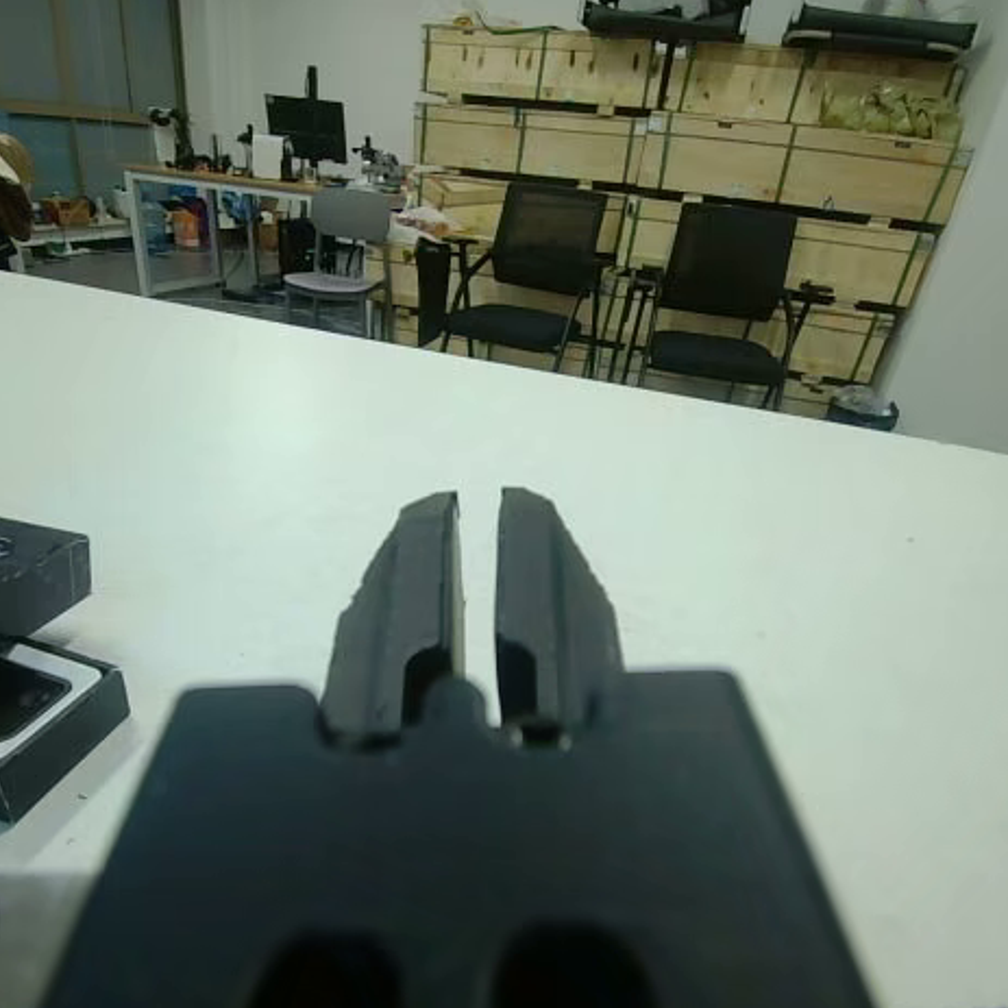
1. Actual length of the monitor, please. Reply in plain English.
Tip to tip, the monitor measures about 42 cm.
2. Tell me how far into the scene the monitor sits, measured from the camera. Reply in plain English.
Along the camera's viewing axis, the monitor is 360 cm out.
